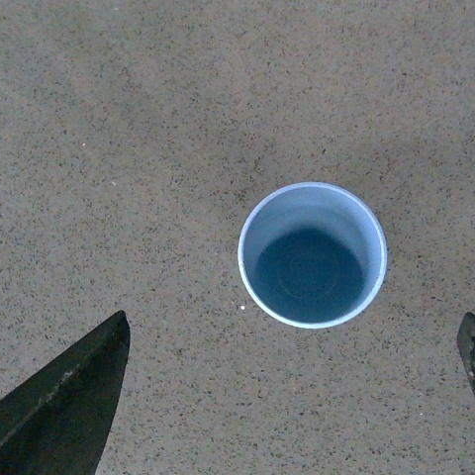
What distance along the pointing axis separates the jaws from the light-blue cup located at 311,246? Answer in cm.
~18.9 cm
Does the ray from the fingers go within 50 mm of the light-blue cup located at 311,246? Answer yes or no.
No
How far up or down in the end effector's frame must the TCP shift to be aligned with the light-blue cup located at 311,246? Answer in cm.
Down: 8.8 cm
